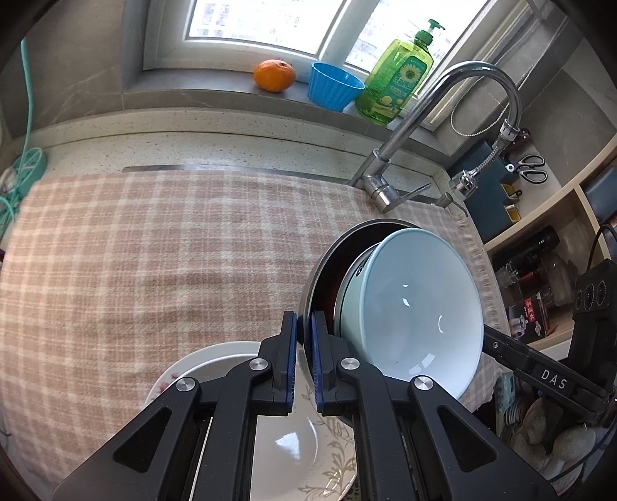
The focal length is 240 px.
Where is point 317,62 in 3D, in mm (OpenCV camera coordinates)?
(25, -382, 352)

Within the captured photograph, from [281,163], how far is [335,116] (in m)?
0.151

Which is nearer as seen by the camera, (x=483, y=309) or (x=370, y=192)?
(x=370, y=192)

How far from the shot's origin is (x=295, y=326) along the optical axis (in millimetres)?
106

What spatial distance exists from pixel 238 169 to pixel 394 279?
312 mm

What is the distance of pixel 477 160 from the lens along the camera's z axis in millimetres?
495

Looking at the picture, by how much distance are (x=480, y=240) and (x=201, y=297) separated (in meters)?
0.612

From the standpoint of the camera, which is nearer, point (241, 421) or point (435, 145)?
point (241, 421)

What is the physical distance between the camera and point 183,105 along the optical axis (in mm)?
314

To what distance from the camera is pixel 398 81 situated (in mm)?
345

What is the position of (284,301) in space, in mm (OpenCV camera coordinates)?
(-22, 49, 249)

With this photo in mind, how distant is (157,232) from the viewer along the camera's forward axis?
0.232 metres

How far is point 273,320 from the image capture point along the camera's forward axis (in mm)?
239

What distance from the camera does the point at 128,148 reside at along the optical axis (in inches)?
11.73

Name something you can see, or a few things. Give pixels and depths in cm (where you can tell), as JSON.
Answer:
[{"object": "faucet", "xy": [477, 68]}, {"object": "cloth", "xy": [154, 251], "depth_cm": 22.2}, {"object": "pale blue bowl", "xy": [412, 308], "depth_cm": 14.5}, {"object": "window", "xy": [266, 34]}]

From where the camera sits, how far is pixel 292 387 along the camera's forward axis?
72 millimetres

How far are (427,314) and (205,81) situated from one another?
1.561ft

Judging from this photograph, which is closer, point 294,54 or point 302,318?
point 302,318
